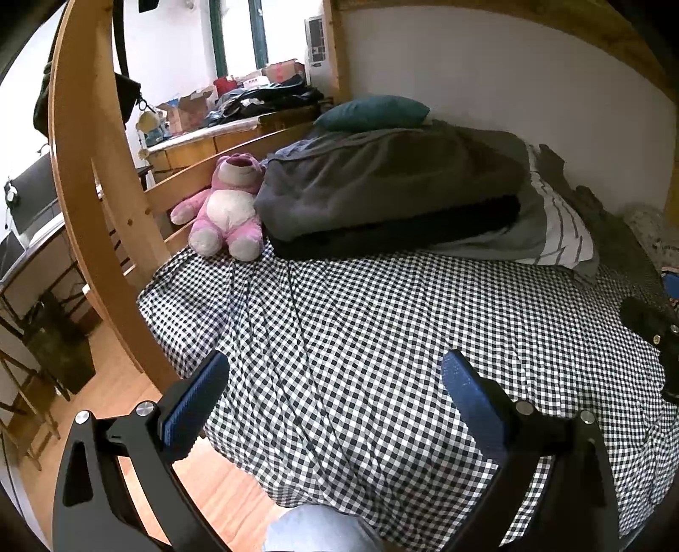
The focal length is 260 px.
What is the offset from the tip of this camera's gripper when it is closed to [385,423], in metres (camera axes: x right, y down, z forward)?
(0.060, 0.136, 0.149)

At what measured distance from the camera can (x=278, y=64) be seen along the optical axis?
0.936 metres

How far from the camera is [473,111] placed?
82.8 centimetres

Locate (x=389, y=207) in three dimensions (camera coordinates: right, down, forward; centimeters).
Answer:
(9.3, -13.2, 44.1)

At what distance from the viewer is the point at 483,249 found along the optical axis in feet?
1.530

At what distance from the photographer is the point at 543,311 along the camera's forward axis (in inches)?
14.42

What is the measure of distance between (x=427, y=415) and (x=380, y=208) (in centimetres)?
33.9

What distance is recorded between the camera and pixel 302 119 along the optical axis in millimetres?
896

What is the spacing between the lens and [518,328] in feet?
1.153

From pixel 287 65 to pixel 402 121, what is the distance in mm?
728

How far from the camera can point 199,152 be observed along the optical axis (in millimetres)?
915

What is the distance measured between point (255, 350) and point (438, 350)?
0.868 ft

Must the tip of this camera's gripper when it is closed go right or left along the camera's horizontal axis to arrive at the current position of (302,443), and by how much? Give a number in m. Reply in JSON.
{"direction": "left", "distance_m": 0.040}

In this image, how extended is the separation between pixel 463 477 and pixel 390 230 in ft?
1.335

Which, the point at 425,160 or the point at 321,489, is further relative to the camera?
the point at 425,160

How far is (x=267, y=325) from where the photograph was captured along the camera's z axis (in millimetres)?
401

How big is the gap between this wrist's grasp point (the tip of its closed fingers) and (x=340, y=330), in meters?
0.256

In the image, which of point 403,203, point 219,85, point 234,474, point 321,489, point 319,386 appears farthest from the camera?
point 219,85

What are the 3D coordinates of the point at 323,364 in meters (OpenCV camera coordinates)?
(-0.018, 0.112, 0.344)

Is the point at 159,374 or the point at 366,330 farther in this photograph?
the point at 366,330

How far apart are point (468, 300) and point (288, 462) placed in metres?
0.373

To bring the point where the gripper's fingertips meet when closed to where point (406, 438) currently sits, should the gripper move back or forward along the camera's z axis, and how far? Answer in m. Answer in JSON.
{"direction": "forward", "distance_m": 0.132}

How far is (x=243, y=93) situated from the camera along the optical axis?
0.792 m

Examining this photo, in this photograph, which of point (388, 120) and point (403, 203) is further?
point (388, 120)

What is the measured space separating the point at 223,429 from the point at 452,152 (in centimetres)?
61.8

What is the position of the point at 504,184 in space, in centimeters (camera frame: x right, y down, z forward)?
(32.2, -18.6, 40.1)

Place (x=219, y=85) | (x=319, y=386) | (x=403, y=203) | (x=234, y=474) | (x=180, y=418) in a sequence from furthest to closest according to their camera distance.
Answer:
(x=219, y=85)
(x=234, y=474)
(x=403, y=203)
(x=319, y=386)
(x=180, y=418)
